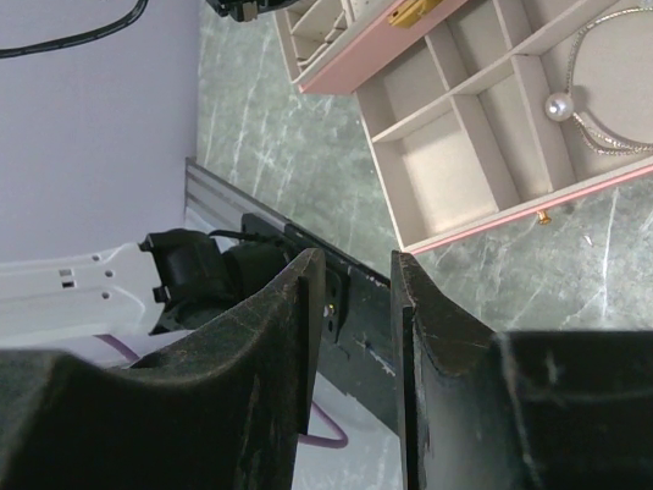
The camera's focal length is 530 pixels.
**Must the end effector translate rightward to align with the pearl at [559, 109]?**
Yep

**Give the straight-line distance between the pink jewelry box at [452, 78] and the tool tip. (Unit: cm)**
Around 20.5 centimetres

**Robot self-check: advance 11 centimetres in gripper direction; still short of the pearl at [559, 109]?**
Yep

